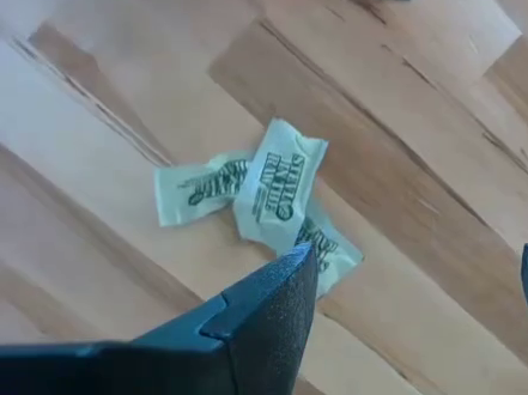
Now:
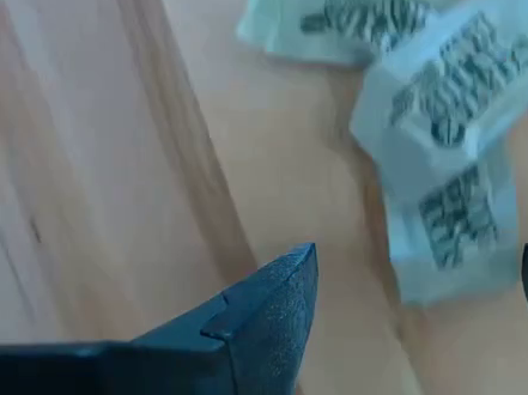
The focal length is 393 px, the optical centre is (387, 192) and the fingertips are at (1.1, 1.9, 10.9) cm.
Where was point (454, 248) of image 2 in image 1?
[321, 259]
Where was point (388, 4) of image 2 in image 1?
[225, 168]
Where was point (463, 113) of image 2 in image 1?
[287, 200]
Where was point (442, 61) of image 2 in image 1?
[263, 184]
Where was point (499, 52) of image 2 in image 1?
[287, 165]
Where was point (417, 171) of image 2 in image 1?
[281, 237]
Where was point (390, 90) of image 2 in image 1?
[249, 208]
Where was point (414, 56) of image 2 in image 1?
[250, 187]
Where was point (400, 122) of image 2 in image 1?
[260, 220]
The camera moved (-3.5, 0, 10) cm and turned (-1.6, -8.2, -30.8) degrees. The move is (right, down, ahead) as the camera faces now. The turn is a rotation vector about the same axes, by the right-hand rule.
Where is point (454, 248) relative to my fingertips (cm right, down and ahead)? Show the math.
In image 1: (321, 259)
Lens distortion: small
Corrected for the turn = (321, 259) rotated by (1.6, 8.2, 30.8) degrees = (354, 219)
Disparity in x = 354 − 454 = -100 px
Pixels from centre = 354 − 387 = -33 px
Depth = (focal length × move right − pixels from centre × move ahead) ÷ disparity = (393 × (-3.5) − (-33) × 10) ÷ (-100) = (-1375.5 − (-330)) ÷ (-100) = -1045.5 ÷ (-100) = 10.5 cm
Right of the camera = (x − centre x) × depth ÷ focal length = (454 − 387) × 10.5 ÷ 393 = 1.8 cm
Down from the camera = (y − centre y) × depth ÷ focal length = (248 − 192) × 10.5 ÷ 393 = 1.5 cm
From the fingertips = (right, down, depth) − fingertips = (1.8, 1.5, 10.5) − (1.1, 1.9, 10.9) = (0.7, -0.4, -0.4) cm
Is that point where the fingertips would close? yes
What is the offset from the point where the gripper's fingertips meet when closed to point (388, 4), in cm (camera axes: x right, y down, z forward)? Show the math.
In image 1: (225, 168)
Lens distortion: small
Corrected for the turn = (225, 168) rotated by (1.6, 8.2, 30.8) degrees = (320, 96)
Disparity in y = 96 − 4 = 92 px
Pixels from centre = 96 − 192 = -96 px
Depth = (focal length × move down − pixels from centre × move ahead) ÷ disparity = (393 × 0 − (-96) × 10) ÷ 92 = (0 − (-960)) ÷ 92 = 960 ÷ 92 = 10.4 cm
Right of the camera = (x − centre x) × depth ÷ focal length = (388 − 387) × 10.4 ÷ 393 = 0.0 cm
Down from the camera = (y − centre y) × depth ÷ focal length = (4 − 192) × 10.4 ÷ 393 = -5.0 cm
From the fingertips = (right, down, depth) − fingertips = (0.0, -5.0, 10.4) − (1.1, 1.9, 10.9) = (-1.1, -6.9, -0.5) cm
Is that point where the fingertips would close? no
